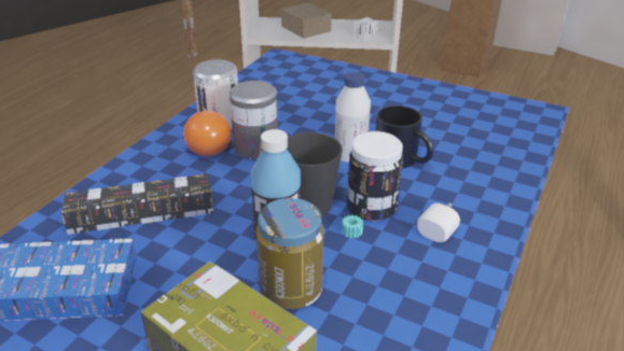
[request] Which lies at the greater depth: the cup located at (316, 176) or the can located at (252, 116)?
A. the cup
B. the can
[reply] B
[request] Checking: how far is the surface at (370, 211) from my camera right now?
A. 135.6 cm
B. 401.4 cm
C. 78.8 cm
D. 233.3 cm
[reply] C
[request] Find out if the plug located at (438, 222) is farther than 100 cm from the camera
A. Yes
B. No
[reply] B
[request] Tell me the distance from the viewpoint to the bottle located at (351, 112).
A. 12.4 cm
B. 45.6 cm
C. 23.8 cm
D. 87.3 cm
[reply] D
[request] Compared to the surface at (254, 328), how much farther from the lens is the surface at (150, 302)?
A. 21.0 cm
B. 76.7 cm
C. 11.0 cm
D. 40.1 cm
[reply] C
